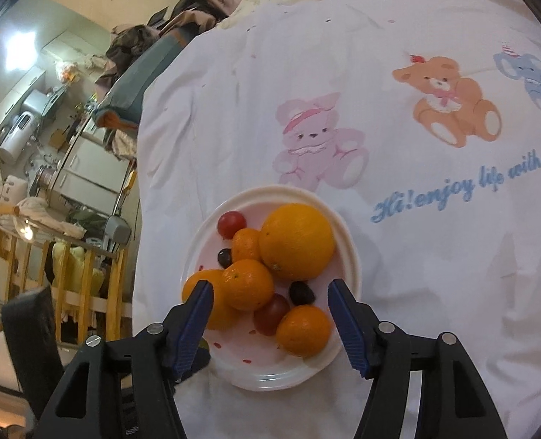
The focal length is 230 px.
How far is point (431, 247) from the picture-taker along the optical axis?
0.453 ft

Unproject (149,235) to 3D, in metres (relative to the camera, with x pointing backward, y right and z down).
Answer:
(-0.308, -0.182, 0.024)

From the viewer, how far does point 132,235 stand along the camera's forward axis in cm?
163.1

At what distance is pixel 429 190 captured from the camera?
0.496ft

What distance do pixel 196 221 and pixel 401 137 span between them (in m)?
0.261

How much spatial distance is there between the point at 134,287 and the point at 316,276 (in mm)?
302

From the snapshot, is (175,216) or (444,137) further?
(175,216)

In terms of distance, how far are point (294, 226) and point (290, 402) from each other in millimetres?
159

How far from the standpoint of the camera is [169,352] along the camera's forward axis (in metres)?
0.063

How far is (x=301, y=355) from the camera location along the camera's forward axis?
151 mm

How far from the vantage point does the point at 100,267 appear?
5.331 feet

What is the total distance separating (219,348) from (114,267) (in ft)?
4.815

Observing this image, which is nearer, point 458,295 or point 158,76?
point 458,295

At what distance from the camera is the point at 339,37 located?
0.272m

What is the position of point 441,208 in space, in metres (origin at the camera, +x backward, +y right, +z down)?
(-0.141, 0.134, -0.009)

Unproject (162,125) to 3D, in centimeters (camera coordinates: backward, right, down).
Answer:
(-40.5, -22.3, -19.5)

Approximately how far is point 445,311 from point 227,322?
0.611 feet

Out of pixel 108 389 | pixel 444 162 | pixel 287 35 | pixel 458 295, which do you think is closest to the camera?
pixel 108 389

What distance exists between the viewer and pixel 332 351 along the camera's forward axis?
14.2cm

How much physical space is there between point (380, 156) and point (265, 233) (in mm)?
126

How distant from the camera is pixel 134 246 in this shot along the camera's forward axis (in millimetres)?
1525

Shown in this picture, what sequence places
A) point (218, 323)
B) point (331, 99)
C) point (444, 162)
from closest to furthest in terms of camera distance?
point (444, 162) → point (218, 323) → point (331, 99)

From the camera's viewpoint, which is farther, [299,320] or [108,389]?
[299,320]
